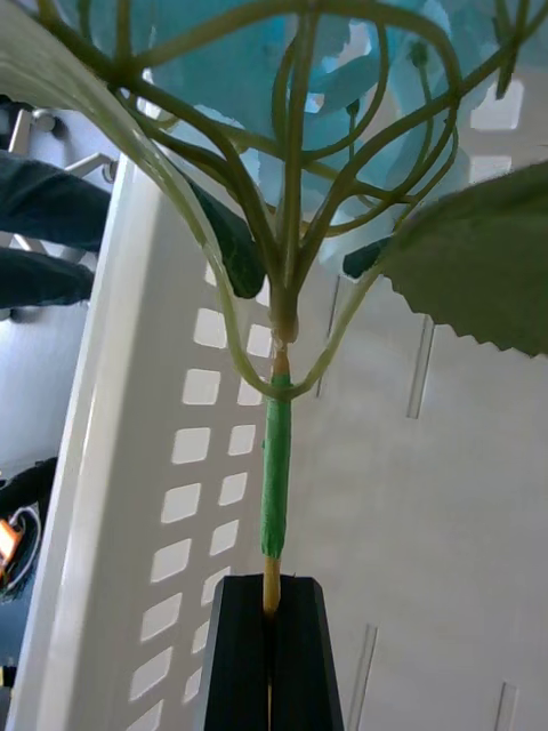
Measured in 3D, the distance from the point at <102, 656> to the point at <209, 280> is 0.15 m.
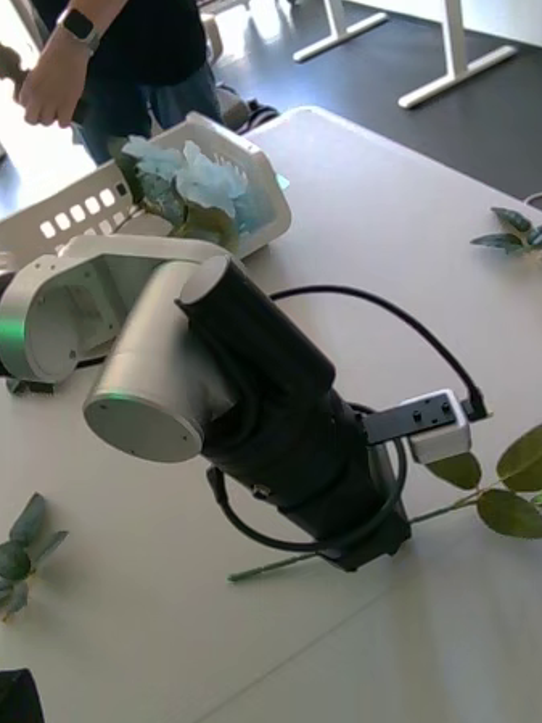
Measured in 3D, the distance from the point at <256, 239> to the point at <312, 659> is 0.52 m.
